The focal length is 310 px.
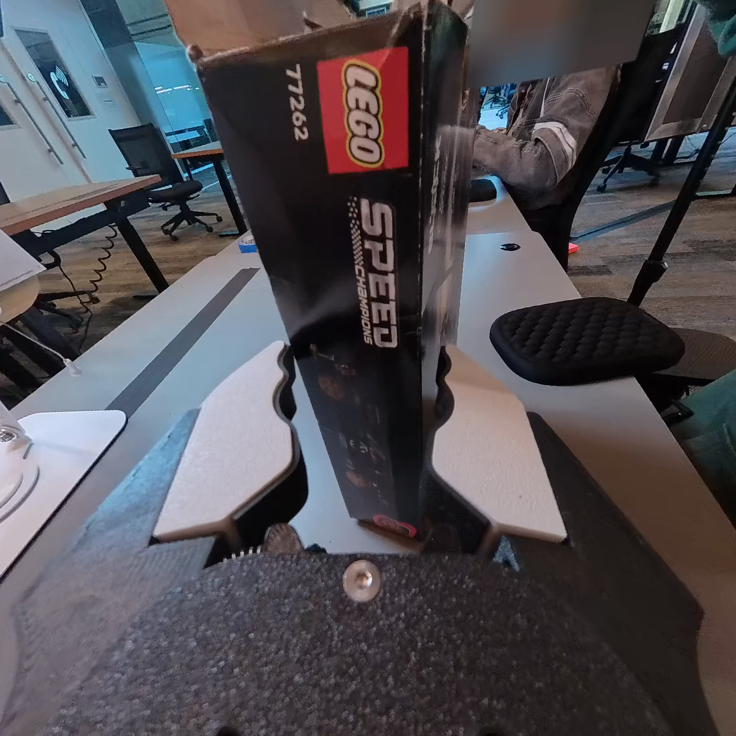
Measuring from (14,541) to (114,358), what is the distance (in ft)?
0.92

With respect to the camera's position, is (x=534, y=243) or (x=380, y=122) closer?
(x=380, y=122)

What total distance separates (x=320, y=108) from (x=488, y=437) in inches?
3.49

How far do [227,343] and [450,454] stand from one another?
45.8 cm

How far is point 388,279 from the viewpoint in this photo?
0.09 meters

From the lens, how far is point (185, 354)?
1.508 feet

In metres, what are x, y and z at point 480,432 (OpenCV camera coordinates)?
(0.030, 0.017, 0.082)

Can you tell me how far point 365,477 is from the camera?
0.17 meters

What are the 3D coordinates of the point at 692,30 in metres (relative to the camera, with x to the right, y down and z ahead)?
(0.496, -0.515, 0.472)

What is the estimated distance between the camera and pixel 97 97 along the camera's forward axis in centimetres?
429.5

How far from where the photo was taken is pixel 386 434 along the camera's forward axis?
13.9 centimetres

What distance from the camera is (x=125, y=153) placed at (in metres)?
3.14

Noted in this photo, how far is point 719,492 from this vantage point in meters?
0.24

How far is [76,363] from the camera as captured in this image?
0.48 metres

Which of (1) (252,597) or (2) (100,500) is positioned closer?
(1) (252,597)

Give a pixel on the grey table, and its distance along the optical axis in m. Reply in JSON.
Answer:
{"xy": [516, 270], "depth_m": 0.508}

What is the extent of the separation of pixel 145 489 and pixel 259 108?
0.09 meters

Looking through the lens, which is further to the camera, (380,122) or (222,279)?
(222,279)
